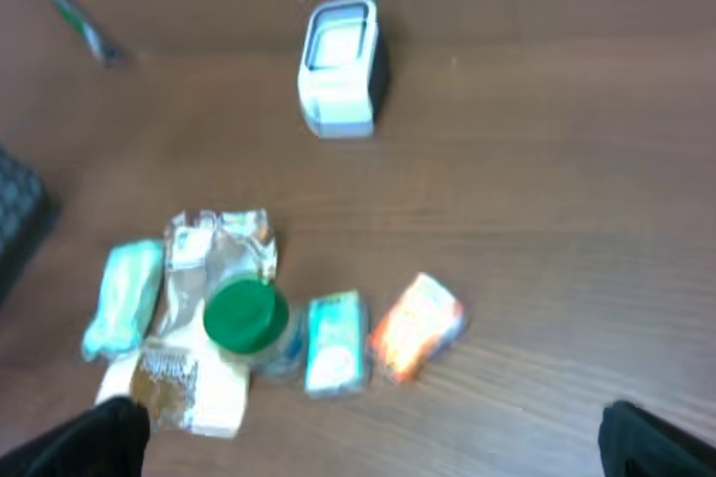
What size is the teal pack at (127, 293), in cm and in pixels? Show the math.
Physical size ~ 13.2 cm
Edge pixels: (108, 357), (144, 241)
Size in the image = sqrt((144 - 108)**2 + (357 - 241)**2) = 121 px
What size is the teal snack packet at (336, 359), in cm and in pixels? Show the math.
Physical size ~ 8.5 cm
Edge pixels: (336, 295), (336, 395)
Size in the image = 395 - 295 = 100 px
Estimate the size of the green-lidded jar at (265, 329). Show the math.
Physical size ~ 9.2 cm
Edge pixels: (212, 291), (302, 355)
Size in the image = sqrt((302 - 212)**2 + (355 - 291)**2) = 110 px
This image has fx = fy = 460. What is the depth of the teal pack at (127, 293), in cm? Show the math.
Depth = focal length * physical size / size in the image = 460 * 13.2 / 121 = 50.2 cm
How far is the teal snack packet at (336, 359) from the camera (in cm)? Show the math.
Depth = focal length * physical size / size in the image = 460 * 8.5 / 100 = 39.1 cm
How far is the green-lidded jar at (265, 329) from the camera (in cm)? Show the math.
Depth = focal length * physical size / size in the image = 460 * 9.2 / 110 = 38.5 cm
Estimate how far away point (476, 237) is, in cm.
42.7
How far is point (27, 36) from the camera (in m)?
0.91
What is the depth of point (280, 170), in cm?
56.2
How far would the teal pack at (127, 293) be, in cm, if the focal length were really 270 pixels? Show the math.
Depth = focal length * physical size / size in the image = 270 * 13.2 / 121 = 29.5 cm
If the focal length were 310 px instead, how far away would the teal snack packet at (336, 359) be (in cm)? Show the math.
Depth = focal length * physical size / size in the image = 310 * 8.5 / 100 = 26.4 cm
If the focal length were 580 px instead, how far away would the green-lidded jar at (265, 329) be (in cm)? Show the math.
Depth = focal length * physical size / size in the image = 580 * 9.2 / 110 = 48.5 cm
